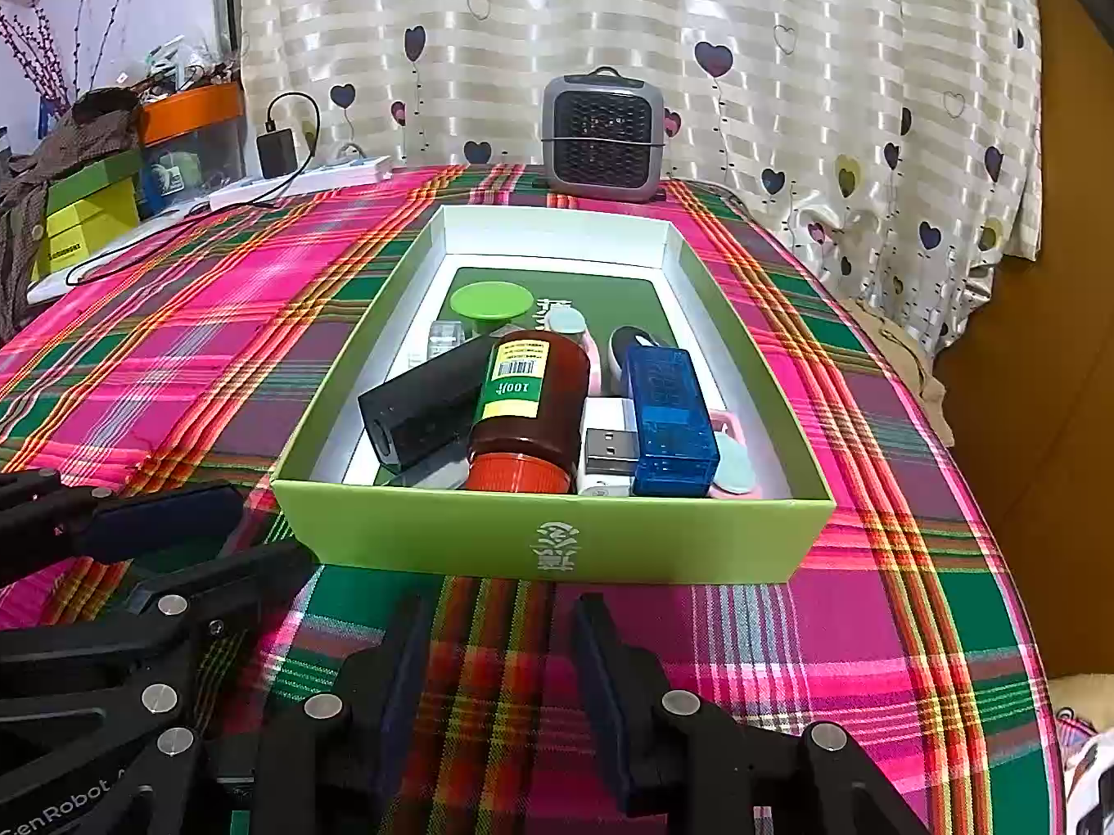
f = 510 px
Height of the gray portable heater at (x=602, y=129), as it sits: 118 mm.
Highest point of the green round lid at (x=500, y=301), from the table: 31 mm.
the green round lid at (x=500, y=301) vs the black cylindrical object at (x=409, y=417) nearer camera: The black cylindrical object.
